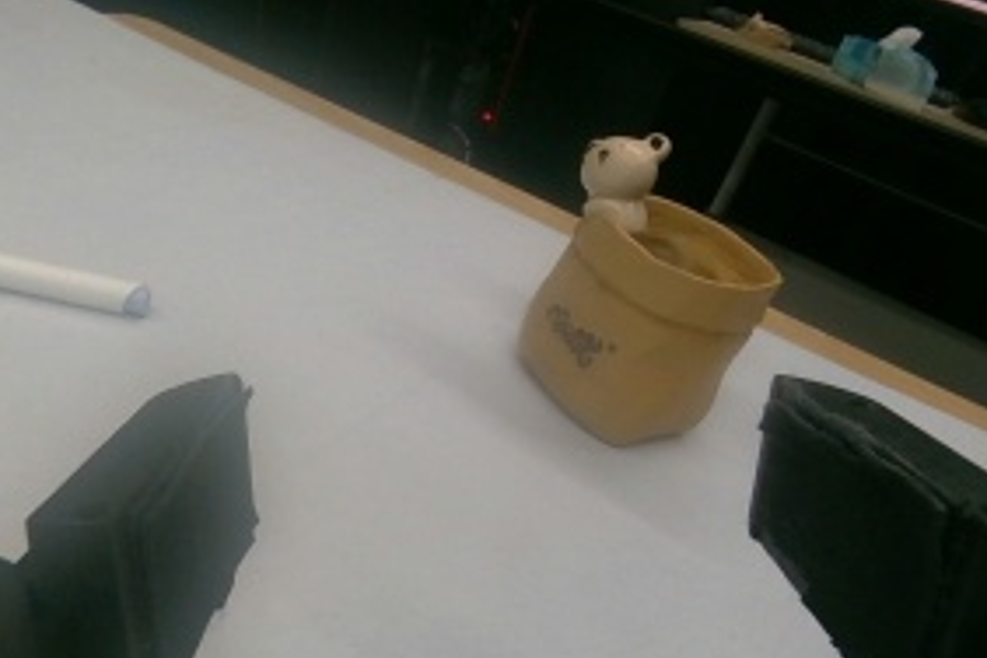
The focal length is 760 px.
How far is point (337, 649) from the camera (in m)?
0.194
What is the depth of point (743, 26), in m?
1.242
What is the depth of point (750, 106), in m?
1.539
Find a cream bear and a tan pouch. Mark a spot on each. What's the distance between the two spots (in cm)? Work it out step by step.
Cream bear: pixel (617, 173), depth ≈ 27.5 cm
Tan pouch: pixel (642, 341), depth ≈ 27.8 cm
Offset in the image plane ≈ 6.1 cm
Depth offset = 27.8 - 27.5 = 0.3 cm
Total distance = sqrt(offset in the image plane^2 + depth offset^2) = sqrt(6.1^2 + 0.3^2) = 6.1 cm
